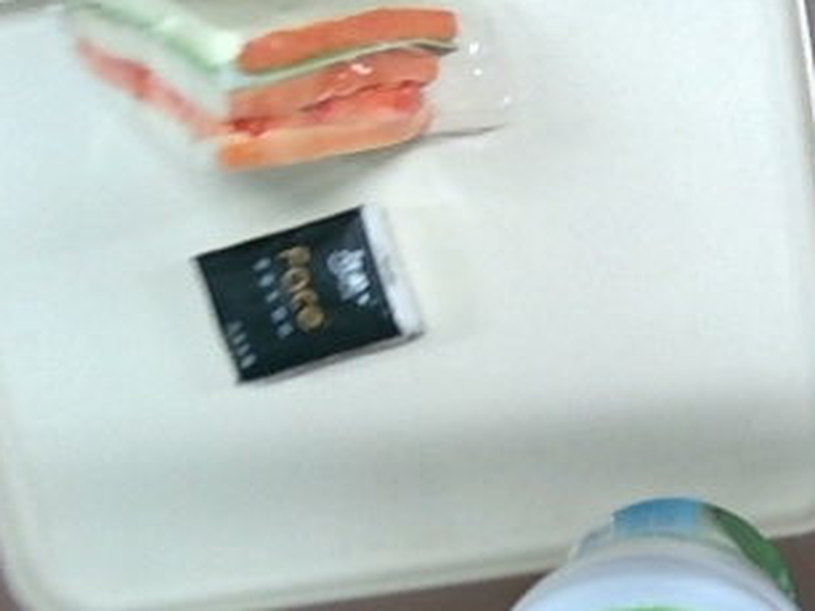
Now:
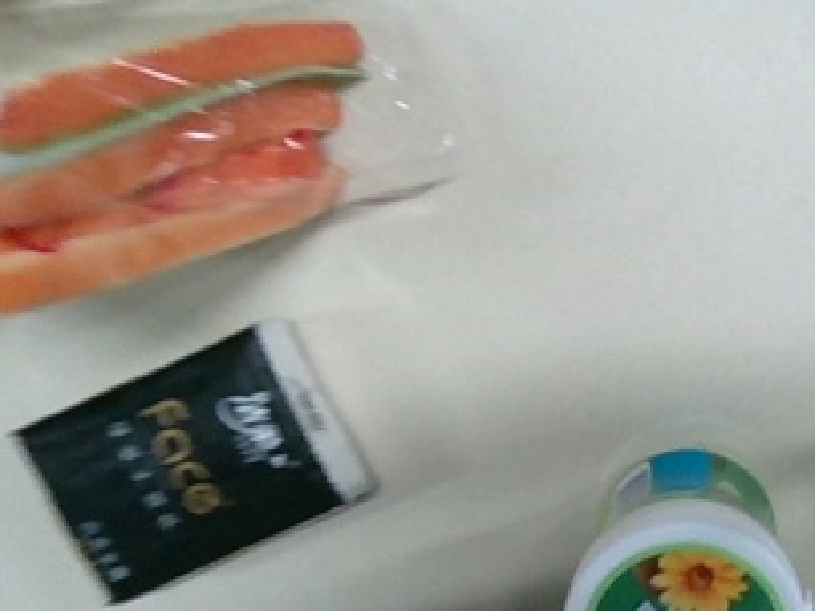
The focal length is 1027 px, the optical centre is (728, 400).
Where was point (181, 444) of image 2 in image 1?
[302, 278]
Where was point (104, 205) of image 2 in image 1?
[289, 113]
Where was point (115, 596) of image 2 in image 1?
[242, 377]
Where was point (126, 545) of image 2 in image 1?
[255, 342]
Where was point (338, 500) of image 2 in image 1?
[398, 333]
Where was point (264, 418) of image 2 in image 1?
[357, 268]
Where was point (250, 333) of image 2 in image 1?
[356, 211]
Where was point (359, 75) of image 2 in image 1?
[452, 48]
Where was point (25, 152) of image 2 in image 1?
[254, 75]
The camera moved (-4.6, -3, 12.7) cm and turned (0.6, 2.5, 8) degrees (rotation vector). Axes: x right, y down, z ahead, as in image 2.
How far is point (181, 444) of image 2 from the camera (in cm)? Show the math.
Match in image 1: (302, 278)
Lens distortion: small
Without the rotation = (302, 278) rotated by (-0.6, -2.5, -8) degrees = (237, 351)
Parallax in y = 351 - 444 = -93 px
Pixels from centre = 351 - 400 = -49 px
Depth = (focal length * move down - pixels from centre * move ahead) / parallax = (1027 * (-3) - (-49) * 12.7) / (-93) = (-3081 - (-622.3)) / (-93) = -2458.7 / (-93) = 26.4 cm
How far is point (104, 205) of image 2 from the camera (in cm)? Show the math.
Match in image 1: (289, 113)
Lens distortion: small
Without the rotation = (289, 113) rotated by (-0.6, -2.5, -8) degrees = (200, 187)
Parallax in x = 200 - 104 = 96 px
Pixels from centre = 200 - 728 = -528 px
Depth = (focal length * move right - pixels from centre * move ahead) / parallax = (1027 * (-4.6) - (-528) * 12.7) / 96 = (-4724.2 - (-6705.6)) / 96 = 1981.4 / 96 = 20.6 cm
